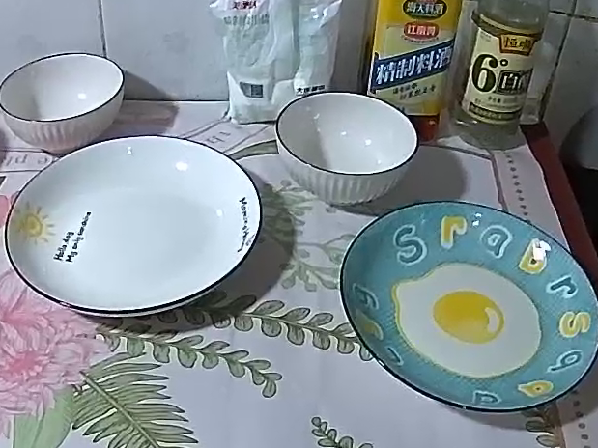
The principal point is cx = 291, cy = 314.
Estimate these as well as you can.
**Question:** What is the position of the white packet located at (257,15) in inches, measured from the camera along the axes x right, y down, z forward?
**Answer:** [-1.2, -10.8, 23.8]

